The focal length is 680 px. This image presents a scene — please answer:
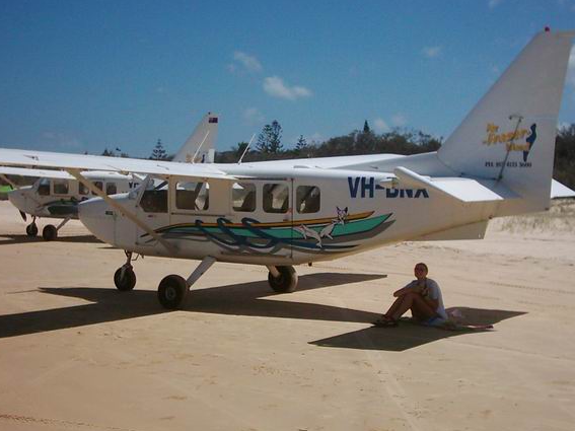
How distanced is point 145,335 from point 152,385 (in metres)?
2.45

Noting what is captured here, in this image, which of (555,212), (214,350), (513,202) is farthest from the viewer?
(555,212)

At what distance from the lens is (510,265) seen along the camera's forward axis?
1668 centimetres

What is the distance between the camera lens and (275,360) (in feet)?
25.4

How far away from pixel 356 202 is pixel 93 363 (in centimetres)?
491

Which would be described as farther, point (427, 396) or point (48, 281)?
point (48, 281)

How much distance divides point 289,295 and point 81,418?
7.21 meters

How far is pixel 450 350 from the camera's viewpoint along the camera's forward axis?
8289mm

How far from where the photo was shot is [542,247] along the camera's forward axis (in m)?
20.2

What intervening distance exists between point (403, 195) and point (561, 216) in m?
23.3

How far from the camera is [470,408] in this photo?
613 cm

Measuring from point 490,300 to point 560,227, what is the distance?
15833 millimetres

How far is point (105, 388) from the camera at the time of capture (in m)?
6.52

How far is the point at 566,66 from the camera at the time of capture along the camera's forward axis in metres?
9.88

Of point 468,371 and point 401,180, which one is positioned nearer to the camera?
point 468,371

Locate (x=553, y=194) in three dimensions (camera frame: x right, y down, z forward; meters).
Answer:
(4.52, -0.36, 11.62)

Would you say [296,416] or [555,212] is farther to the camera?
[555,212]

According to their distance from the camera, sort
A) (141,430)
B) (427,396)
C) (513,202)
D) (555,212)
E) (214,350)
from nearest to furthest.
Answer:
(141,430) → (427,396) → (214,350) → (513,202) → (555,212)

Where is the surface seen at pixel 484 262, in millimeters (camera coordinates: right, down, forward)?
(4994, 1188, 17288)

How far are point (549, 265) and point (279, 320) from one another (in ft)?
29.9

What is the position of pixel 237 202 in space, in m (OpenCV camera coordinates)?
(-0.84, -0.22, 11.54)

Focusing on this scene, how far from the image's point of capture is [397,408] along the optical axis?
6.11 m

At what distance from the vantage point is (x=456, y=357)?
7.93 meters
